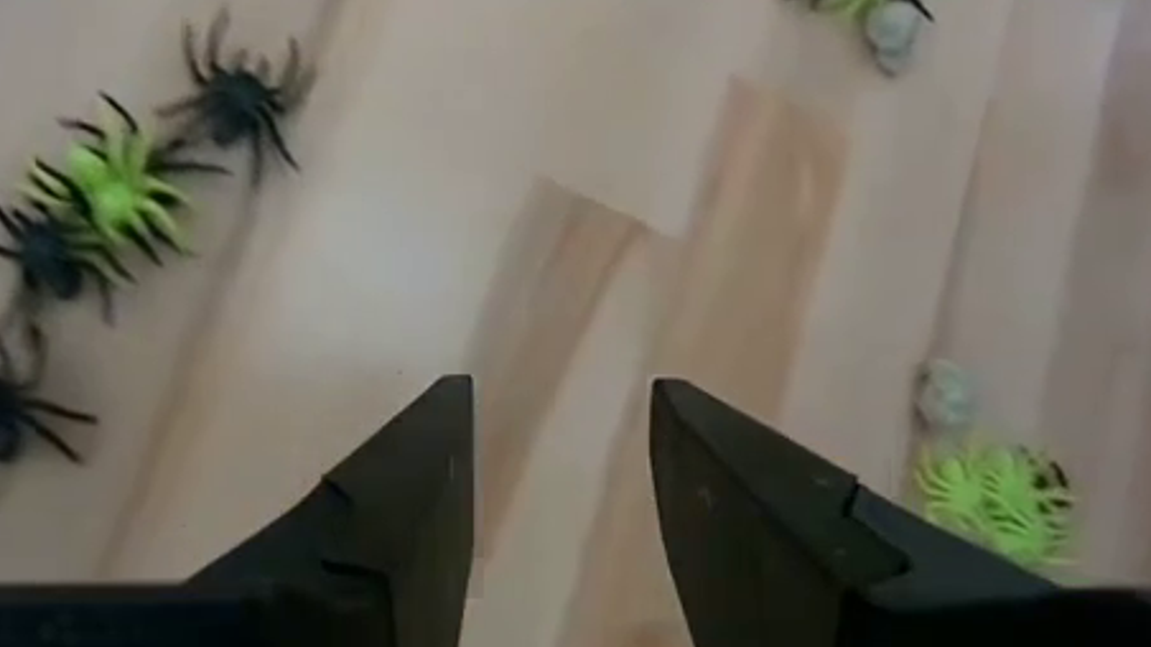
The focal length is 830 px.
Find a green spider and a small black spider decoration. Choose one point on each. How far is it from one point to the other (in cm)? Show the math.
Green spider: pixel (113, 184), depth ≈ 15.8 cm
Small black spider decoration: pixel (57, 248), depth ≈ 15.5 cm
Offset across the image ≈ 1.5 cm
Depth offset = 15.8 - 15.5 = 0.3 cm
Distance = √(offset across the image² + depth offset²) = √(1.5² + 0.3²) = 1.5 cm
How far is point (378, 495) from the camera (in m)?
0.071
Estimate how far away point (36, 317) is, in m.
0.156
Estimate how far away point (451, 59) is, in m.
0.189
